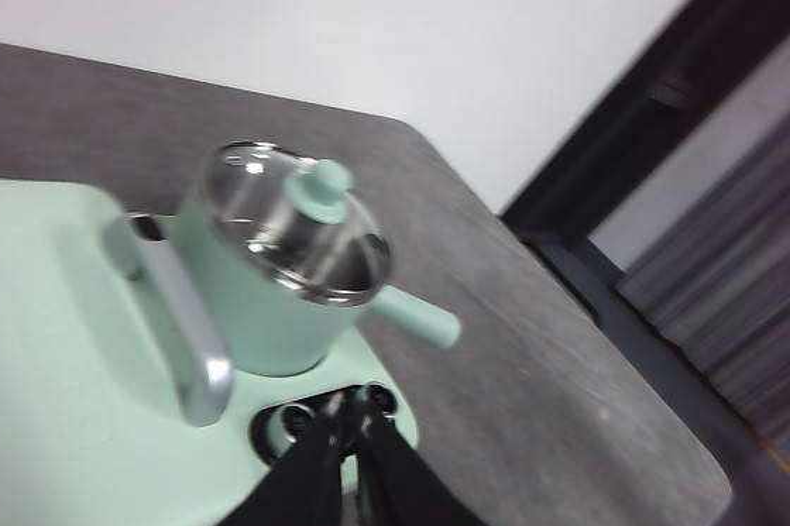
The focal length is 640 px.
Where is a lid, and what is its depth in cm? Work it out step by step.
Position in the image: (284, 205)
Edges: (212, 159), (387, 275)
Size in pixels = √((387 − 212)² + (275 − 159)²) = 210 px
Real size ≈ 15.3 cm
Depth = focal length × real size / size in pixels = 640 × 15.3 / 210 = 46.6 cm
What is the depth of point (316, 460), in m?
0.10
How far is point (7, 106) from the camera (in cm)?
60.0
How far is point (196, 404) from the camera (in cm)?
34.6
